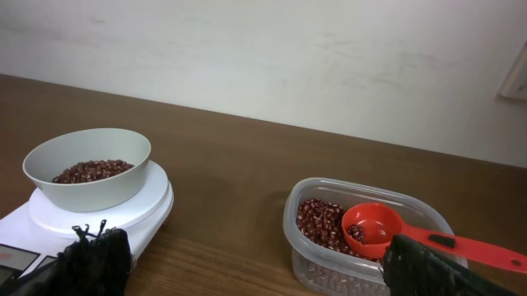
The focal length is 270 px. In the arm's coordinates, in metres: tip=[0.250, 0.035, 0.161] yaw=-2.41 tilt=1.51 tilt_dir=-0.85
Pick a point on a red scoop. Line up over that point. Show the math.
Red scoop: pixel (374, 216)
Where the gripper would land: below the image
Error right in the image ≈ 0.138 m
Error up in the image ≈ 0.160 m
Image right, in the arm's axes = (cos(yaw), sin(yaw)) = (cos(-2.41), sin(-2.41)) = (-0.744, -0.668)
Image up, in the arm's axes = (-sin(yaw), cos(yaw)) = (0.668, -0.744)
Move = error right × image right + error up × image up = 0.138 × (-0.744, -0.668) + 0.160 × (0.668, -0.744) = (0.004, -0.211) m
Target = tip + move = (0.250, 0.035) + (0.004, -0.211) = (0.254, -0.176) m
Distance to move = √(0.004² + (-0.211)²) = 0.211 m
Lined up before the move (within 0.02 m)? 0.211 ≥ 0.02, so no
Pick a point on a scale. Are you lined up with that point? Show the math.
Scale: pixel (37, 233)
Where the gripper would land: below the image
Error right in the image ≈ -0.213 m
Error up in the image ≈ 0.127 m
Image right, in the arm's axes = (cos(yaw), sin(yaw)) = (cos(-2.41), sin(-2.41)) = (-0.744, -0.668)
Image up, in the arm's axes = (-sin(yaw), cos(yaw)) = (0.668, -0.744)
Move = error right × image right + error up × image up = -0.213 × (-0.744, -0.668) + 0.127 × (0.668, -0.744) = (0.243, 0.048) m
Target = tip + move = (0.250, 0.035) + (0.243, 0.048) = (0.493, 0.083) m
Distance to move = √(0.243² + 0.048²) = 0.248 m
Lined up (within 0.02 m)? 0.248 ≥ 0.02, so no
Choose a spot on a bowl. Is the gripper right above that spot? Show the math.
Bowl: pixel (97, 144)
Where the gripper would land: below the image
Error right in the image ≈ -0.202 m
Error up in the image ≈ 0.236 m
Image right, in the arm's axes = (cos(yaw), sin(yaw)) = (cos(-2.41), sin(-2.41)) = (-0.744, -0.668)
Image up, in the arm's axes = (-sin(yaw), cos(yaw)) = (0.668, -0.744)
Move = error right × image right + error up × image up = -0.202 × (-0.744, -0.668) + 0.236 × (0.668, -0.744) = (0.308, -0.041) m
Target = tip + move = (0.250, 0.035) + (0.308, -0.041) = (0.558, -0.006) m
Distance to move = √(0.308² + (-0.041)²) = 0.311 m
Lined up (within 0.02 m)? 0.311 ≥ 0.02, so no
